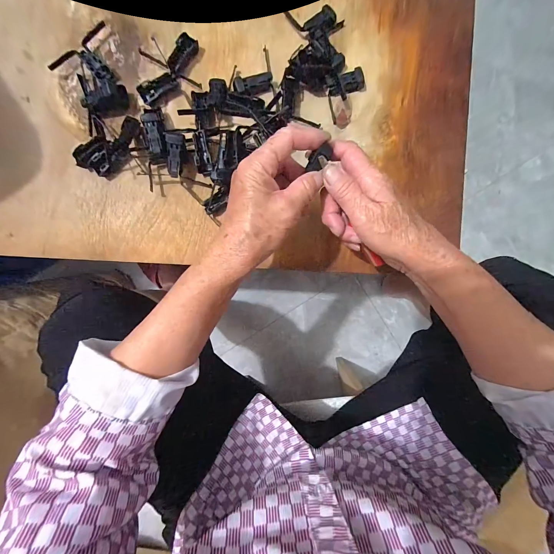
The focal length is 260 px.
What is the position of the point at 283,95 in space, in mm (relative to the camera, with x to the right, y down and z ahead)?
(8, -222, 316)

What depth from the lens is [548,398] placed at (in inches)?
7.90

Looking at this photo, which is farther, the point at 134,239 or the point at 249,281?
the point at 249,281

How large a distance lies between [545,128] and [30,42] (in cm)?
111.4

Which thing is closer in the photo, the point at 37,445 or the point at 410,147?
the point at 37,445

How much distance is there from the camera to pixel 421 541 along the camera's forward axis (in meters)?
0.18

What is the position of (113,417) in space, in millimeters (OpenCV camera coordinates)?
(-124, 107, 196)

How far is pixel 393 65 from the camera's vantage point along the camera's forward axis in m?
0.33

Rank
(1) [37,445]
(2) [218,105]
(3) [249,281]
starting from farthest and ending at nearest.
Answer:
(3) [249,281] > (2) [218,105] > (1) [37,445]

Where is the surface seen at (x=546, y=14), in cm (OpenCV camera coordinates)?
(72.1, -70.3, 69.0)

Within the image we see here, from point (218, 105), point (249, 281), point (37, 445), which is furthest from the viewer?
point (249, 281)

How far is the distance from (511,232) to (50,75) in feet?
3.29

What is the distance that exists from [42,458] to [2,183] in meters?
0.34

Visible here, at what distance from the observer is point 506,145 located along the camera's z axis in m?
0.70

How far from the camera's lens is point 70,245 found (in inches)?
13.01

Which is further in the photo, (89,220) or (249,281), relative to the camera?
(249,281)

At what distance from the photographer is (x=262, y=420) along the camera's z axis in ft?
1.17

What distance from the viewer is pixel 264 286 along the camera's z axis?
2.366ft

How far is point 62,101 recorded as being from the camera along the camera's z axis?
32.0cm

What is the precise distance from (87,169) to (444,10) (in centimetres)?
48.9

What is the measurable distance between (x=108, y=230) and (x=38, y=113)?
0.542 feet

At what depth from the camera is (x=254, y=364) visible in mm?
708

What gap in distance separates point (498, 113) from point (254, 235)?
875mm
